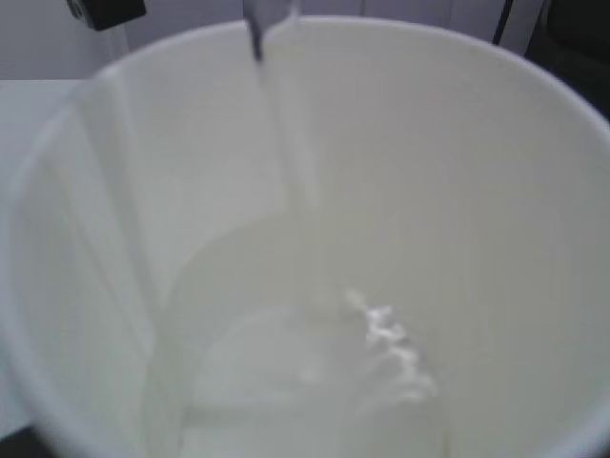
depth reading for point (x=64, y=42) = 54 centimetres.
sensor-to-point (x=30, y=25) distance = 52 centimetres.
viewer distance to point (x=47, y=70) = 56 centimetres.
